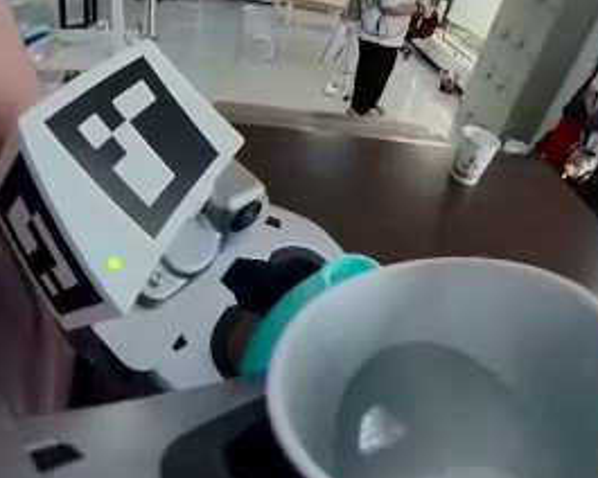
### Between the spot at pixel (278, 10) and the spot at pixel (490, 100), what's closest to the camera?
the spot at pixel (490, 100)

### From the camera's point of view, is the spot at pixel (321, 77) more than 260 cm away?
yes

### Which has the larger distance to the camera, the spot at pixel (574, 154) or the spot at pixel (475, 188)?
the spot at pixel (574, 154)

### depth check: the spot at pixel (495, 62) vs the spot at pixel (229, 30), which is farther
the spot at pixel (229, 30)

